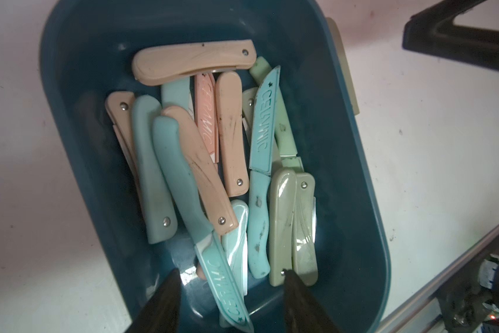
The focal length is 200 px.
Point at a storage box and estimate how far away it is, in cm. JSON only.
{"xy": [356, 184], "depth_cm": 14.3}
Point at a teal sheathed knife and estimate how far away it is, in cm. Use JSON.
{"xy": [222, 270], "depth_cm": 15.3}
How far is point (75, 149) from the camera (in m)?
0.085
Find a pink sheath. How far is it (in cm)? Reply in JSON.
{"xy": [207, 117], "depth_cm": 16.0}
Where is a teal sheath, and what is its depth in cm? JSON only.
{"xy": [263, 123], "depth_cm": 16.5}
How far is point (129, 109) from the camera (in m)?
0.143
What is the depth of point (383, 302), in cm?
14.0
